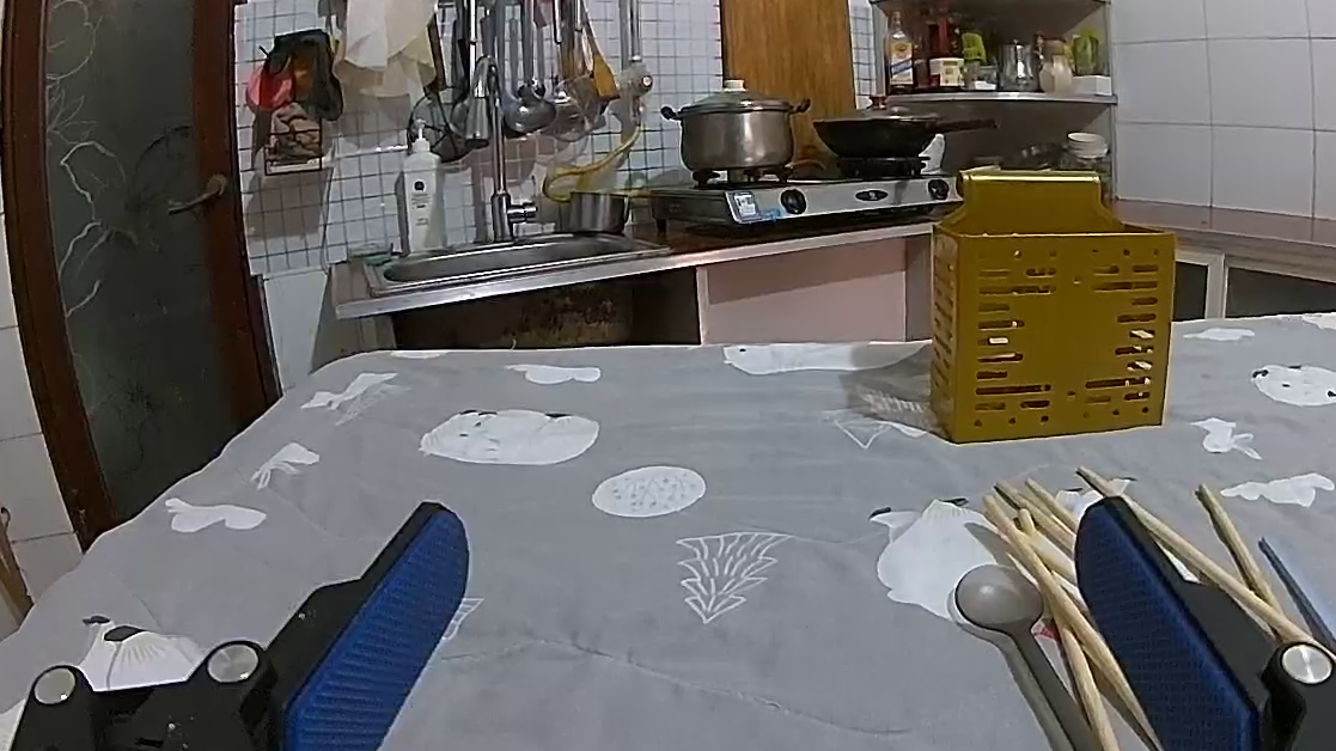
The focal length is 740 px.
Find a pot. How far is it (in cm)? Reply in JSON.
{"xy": [737, 135], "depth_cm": 152.7}
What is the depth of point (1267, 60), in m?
1.62
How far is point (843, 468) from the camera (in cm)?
42.0
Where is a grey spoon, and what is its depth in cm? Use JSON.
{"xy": [1055, 720], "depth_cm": 20.5}
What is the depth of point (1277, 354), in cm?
54.7
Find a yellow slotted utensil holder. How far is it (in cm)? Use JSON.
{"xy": [1051, 331], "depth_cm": 43.6}
